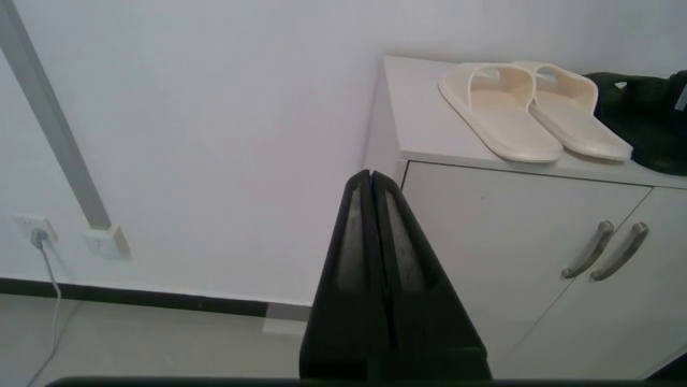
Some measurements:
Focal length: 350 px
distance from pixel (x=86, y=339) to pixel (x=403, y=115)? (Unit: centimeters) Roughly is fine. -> 81 cm
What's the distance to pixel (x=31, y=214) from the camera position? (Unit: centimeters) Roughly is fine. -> 63 cm
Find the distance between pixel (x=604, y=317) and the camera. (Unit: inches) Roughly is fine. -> 16 in
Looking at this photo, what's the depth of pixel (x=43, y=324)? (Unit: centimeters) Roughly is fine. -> 73 cm
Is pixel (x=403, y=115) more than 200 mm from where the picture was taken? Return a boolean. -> true
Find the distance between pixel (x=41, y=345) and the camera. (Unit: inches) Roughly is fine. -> 28 in
